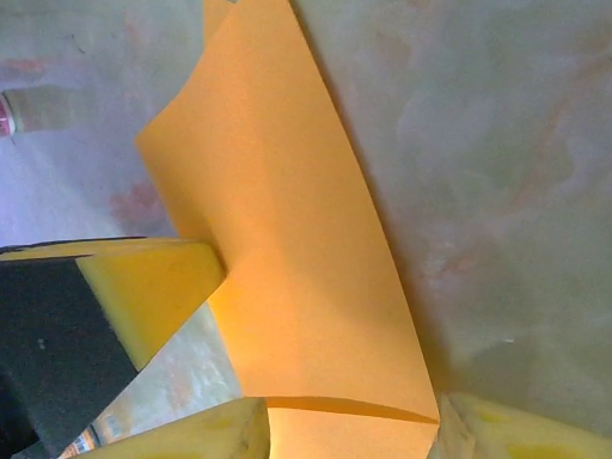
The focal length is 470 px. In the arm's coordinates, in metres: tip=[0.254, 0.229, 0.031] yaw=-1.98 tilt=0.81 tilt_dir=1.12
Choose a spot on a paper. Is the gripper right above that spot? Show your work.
Paper: pixel (250, 159)
Where the gripper would land: (413, 372)
Gap right in the picture ≈ -0.054 m
Gap up in the picture ≈ 0.040 m
Picture right, in the arm's axes = (cos(yaw), sin(yaw)) = (cos(-1.98), sin(-1.98)) = (-0.398, -0.917)
Picture up, in the arm's axes = (-sin(yaw), cos(yaw)) = (0.917, -0.398)
Move = gap right × picture right + gap up × picture up = -0.054 × (-0.398, -0.917) + 0.040 × (0.917, -0.398) = (0.058, 0.034) m
Goal = tip + move = (0.254, 0.229) + (0.058, 0.034) = (0.312, 0.263) m
Length of the move = √(0.058² + 0.034²) = 0.067 m
Lined up (within 0.02 m)? 0.067 ≥ 0.02, so no
